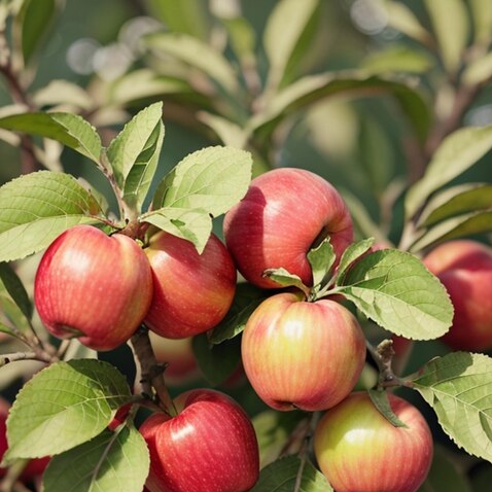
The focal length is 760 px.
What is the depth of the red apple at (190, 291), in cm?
55.6
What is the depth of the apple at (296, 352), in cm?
54.7
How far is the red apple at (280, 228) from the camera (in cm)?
59.2
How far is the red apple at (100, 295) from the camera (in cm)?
51.7
